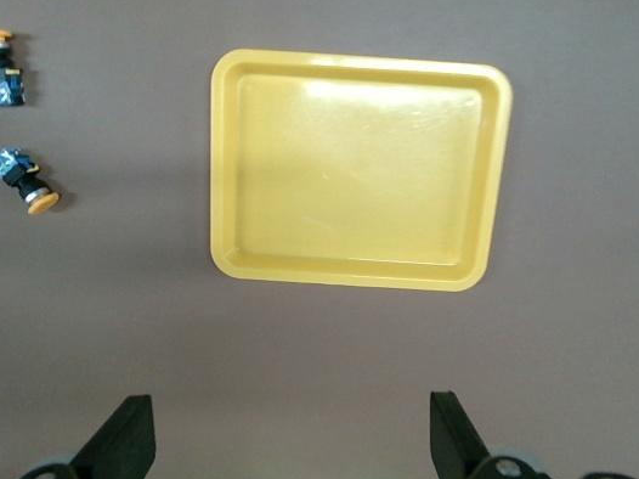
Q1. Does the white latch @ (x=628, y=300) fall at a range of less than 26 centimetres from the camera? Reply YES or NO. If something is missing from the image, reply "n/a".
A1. n/a

Q2. Estimate the distance between the camera and the yellow tray @ (x=357, y=271). Answer in centimeters. If something is missing from the image, reply "n/a".
A2. about 57.5 centimetres

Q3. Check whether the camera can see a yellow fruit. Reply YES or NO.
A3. NO

Q4. Estimate depth: the surface at (x=299, y=452). Answer in centimeters.
A4. about 67.0 centimetres

Q5. How far is it from the surface at (x=266, y=332) over to the surface at (x=139, y=294) (centimeters)?
A5. about 17.3 centimetres

